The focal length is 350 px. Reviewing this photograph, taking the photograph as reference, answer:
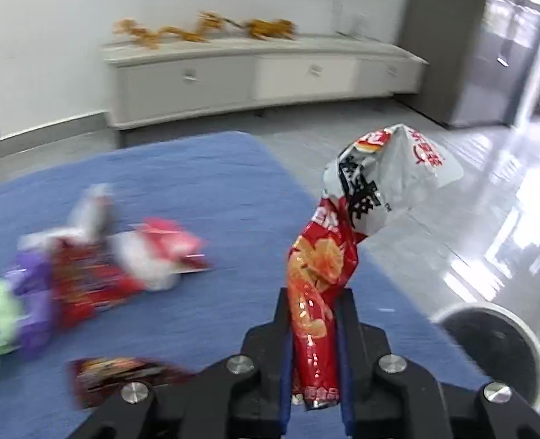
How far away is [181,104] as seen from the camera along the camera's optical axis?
1353mm

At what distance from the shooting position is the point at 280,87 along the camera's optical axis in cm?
154.4

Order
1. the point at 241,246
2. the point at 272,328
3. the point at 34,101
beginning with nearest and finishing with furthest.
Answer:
the point at 272,328
the point at 241,246
the point at 34,101

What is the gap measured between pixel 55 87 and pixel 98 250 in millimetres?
1419

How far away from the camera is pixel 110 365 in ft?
0.68

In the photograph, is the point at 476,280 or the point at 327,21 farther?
the point at 327,21

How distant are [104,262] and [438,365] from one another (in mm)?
306

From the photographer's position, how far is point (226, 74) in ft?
4.50

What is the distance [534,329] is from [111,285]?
1.13 m

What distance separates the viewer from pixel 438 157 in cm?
11.0

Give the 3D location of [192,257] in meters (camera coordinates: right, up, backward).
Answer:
(-0.073, -0.035, -0.314)

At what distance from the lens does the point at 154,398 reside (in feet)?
0.23

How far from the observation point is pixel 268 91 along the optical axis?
1.53 m

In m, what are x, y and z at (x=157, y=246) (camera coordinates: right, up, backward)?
(-0.104, -0.025, -0.306)

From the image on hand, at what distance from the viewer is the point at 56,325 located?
24.6 cm

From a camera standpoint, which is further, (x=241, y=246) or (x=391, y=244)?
(x=391, y=244)

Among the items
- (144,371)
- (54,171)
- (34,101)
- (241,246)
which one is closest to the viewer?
(144,371)

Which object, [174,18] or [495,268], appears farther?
[174,18]

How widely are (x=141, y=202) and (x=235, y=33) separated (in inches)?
53.59

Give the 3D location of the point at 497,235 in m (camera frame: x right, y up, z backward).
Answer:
(0.901, -0.071, -1.162)

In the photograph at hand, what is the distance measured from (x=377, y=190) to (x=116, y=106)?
4.432ft

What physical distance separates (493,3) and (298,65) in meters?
1.24

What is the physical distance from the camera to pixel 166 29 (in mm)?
1273
